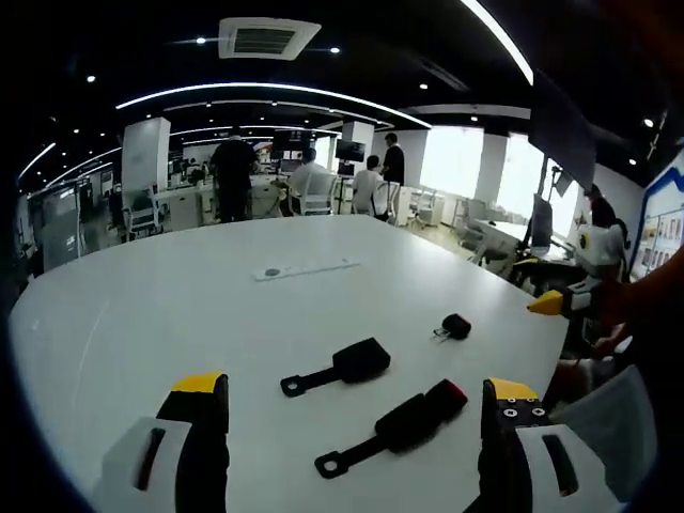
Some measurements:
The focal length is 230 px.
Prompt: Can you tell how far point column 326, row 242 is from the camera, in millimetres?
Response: It's roughly 796 millimetres from the lens.

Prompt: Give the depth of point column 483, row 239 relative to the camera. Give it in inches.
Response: About 79.1 inches.

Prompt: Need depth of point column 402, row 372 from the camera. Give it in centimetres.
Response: Around 31.4 centimetres.

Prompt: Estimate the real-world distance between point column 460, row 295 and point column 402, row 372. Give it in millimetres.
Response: approx 322 millimetres

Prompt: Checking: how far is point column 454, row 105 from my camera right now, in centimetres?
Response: Close to 328.3 centimetres.

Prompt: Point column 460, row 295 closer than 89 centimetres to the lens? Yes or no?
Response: Yes.

